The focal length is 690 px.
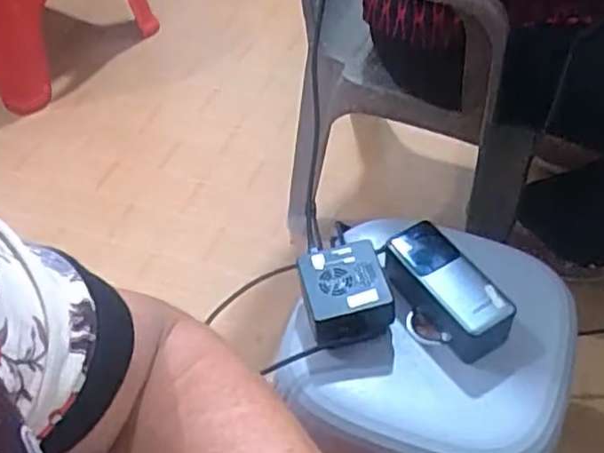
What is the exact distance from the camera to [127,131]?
1.372m

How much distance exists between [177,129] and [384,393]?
3.007 ft

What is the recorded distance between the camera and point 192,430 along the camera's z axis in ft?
0.873

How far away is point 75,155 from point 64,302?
1162 mm

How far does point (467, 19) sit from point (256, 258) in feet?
1.706

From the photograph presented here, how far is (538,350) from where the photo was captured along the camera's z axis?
24.16 inches

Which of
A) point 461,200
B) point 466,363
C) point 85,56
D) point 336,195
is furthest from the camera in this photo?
point 85,56

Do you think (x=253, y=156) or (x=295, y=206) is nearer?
(x=295, y=206)

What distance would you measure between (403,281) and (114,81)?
3.303 ft

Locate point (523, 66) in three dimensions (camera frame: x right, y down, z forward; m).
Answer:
(0.267, -0.193, 0.824)

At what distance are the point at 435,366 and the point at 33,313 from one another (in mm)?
453

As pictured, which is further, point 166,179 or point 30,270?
point 166,179

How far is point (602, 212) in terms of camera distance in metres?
0.839

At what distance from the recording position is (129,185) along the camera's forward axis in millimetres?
1264

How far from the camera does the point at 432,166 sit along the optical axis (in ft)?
4.097

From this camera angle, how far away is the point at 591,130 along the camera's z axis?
0.802 m

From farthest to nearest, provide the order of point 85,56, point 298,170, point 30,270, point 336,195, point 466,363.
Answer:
point 85,56 → point 336,195 → point 298,170 → point 466,363 → point 30,270

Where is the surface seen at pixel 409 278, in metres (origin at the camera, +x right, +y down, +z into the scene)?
(0.100, 0.048, 0.639)

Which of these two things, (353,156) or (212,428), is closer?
(212,428)

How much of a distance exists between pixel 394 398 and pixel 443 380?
0.153 ft

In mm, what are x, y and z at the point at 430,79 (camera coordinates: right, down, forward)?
(175, -201, 938)

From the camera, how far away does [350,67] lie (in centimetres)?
95.4

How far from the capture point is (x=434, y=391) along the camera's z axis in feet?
1.980
